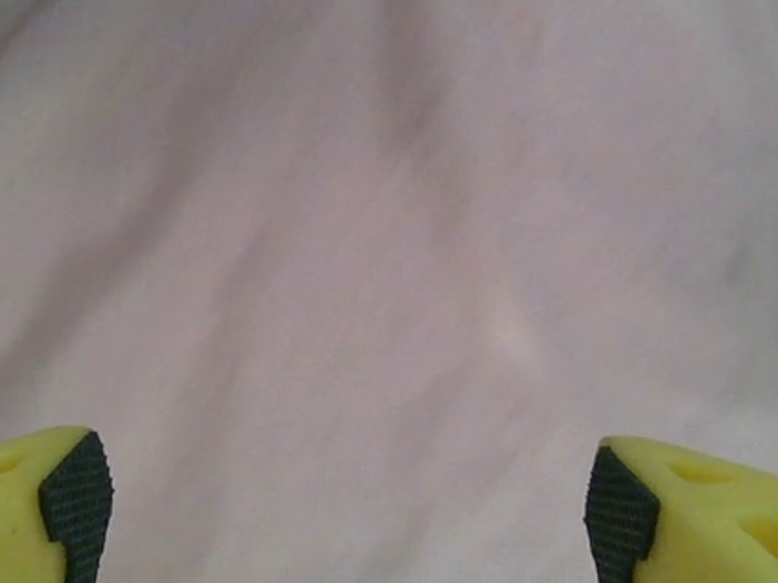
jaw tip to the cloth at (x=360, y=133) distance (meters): 0.14
